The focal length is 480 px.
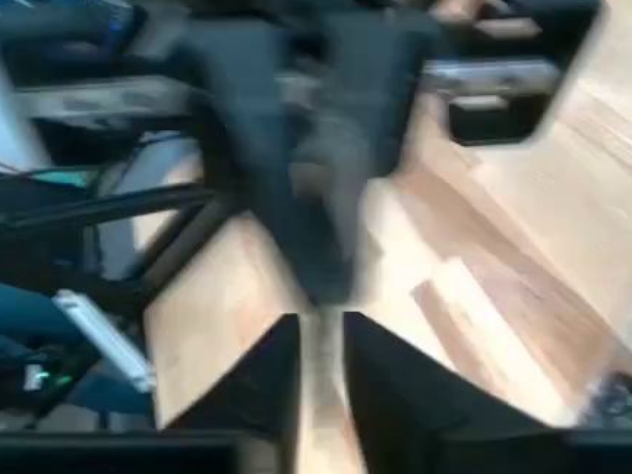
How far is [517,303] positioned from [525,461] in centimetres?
28.7

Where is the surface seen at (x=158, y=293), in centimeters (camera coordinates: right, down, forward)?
(-20.2, 7.2, 59.3)

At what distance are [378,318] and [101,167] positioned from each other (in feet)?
0.84

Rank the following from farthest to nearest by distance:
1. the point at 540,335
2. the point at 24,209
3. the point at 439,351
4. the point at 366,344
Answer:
the point at 24,209, the point at 439,351, the point at 540,335, the point at 366,344

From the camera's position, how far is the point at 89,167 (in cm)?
16.3

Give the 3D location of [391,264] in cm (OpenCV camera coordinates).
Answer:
(5.9, 2.2, 38.0)

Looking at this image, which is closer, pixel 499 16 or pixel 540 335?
pixel 499 16

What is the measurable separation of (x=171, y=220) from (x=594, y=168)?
463mm

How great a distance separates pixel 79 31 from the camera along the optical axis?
0.463 feet

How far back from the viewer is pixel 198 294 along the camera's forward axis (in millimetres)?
538

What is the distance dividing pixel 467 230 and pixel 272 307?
0.638ft

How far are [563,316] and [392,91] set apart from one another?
0.21 metres

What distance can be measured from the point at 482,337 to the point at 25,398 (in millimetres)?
658

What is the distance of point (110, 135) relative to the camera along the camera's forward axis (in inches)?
6.62

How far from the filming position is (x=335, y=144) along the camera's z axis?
119 mm

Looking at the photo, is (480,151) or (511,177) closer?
(511,177)

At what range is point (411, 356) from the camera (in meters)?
0.08

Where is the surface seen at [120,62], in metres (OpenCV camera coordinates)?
(-0.062, -0.056, 0.147)

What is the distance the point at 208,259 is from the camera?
0.55 meters

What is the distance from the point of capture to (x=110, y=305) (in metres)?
0.57

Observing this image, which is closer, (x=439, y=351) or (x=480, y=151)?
(x=439, y=351)

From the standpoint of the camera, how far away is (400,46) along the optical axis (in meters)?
0.13

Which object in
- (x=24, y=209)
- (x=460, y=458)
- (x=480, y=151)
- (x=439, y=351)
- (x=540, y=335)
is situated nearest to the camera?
(x=460, y=458)
